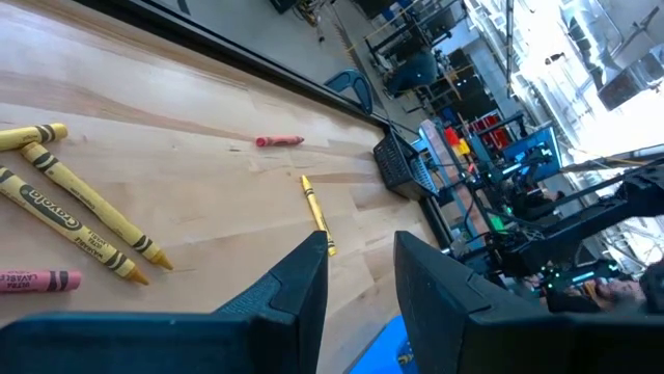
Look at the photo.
**Question:** Lateral offset, tool tip to the lone red crayon near (279, 140)?
[1] 0.071 meters to the left
[2] 0.071 meters to the right
**Answer:** [1] 0.071 meters to the left

**Question:** If the hand keeps moving straight where it points, how far until the fingertips are level with the lone red crayon near (279, 140)?
[1] 0.094 meters
[2] 0.267 meters
[3] 0.188 meters
[4] 0.133 meters
**Answer:** [2] 0.267 meters

